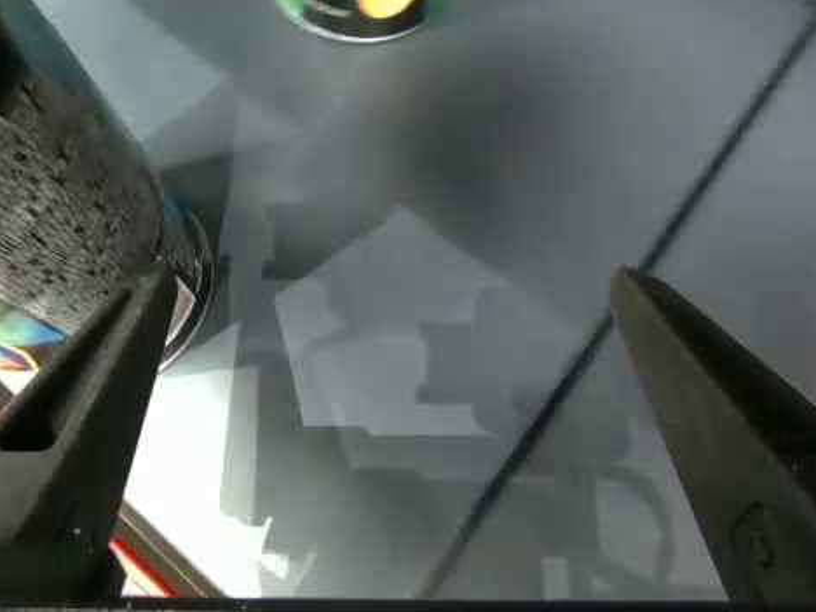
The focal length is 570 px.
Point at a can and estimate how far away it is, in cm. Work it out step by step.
Location: (361, 13)
Edges: (285, 13), (431, 13)
Size in the image = 431 − 285 = 146 px
Real size ≈ 5.5 cm
Depth = focal length × real size ÷ size in the image = 570 × 5.5 ÷ 146 = 21.5 cm
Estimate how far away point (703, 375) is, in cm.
8.9
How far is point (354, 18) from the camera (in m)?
0.203
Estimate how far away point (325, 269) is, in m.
0.184
